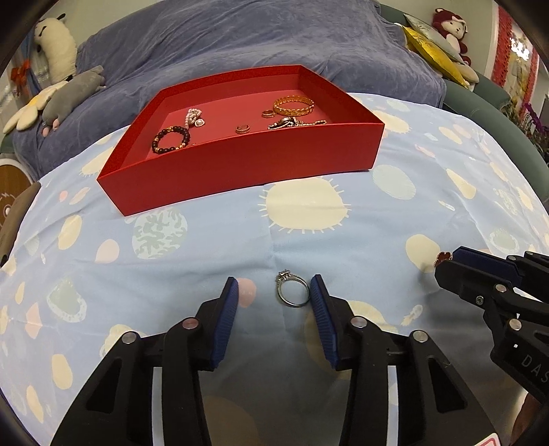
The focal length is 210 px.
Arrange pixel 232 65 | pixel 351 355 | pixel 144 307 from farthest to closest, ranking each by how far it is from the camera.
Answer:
1. pixel 232 65
2. pixel 144 307
3. pixel 351 355

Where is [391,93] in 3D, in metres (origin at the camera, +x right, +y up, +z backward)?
(0.486, 0.577, -0.660)

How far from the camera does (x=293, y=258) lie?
13.5 centimetres

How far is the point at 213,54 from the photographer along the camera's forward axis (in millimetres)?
628

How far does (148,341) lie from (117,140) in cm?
33.5

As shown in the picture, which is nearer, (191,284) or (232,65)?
(191,284)

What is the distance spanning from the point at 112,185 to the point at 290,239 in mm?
147

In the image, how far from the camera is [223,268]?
0.132 metres

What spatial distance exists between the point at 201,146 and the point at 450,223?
0.218m

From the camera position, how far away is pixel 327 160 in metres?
0.164

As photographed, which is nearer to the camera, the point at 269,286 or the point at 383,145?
the point at 269,286

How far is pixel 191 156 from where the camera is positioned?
0.441 feet

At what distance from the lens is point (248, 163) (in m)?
0.152

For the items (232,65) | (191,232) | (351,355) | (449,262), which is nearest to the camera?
(351,355)

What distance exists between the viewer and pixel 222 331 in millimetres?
83

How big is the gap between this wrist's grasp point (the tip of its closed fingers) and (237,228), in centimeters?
4.9

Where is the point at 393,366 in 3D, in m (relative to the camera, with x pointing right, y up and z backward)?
(0.067, -0.078, -0.089)

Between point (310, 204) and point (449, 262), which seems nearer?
point (449, 262)

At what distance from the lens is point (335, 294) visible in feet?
0.394

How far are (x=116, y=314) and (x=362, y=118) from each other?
10.17 inches

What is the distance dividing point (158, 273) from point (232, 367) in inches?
3.15

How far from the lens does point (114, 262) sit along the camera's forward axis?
13.3 cm

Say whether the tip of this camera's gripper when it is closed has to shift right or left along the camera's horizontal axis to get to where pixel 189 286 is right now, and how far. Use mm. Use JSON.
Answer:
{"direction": "left", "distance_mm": 55}

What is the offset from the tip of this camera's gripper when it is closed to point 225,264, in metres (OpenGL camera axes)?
(-0.032, 0.013, -0.003)

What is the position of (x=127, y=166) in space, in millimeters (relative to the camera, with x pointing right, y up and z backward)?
(-109, 47, -124)

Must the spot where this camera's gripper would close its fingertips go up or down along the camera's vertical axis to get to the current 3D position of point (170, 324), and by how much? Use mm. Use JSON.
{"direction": "down", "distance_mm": 23}
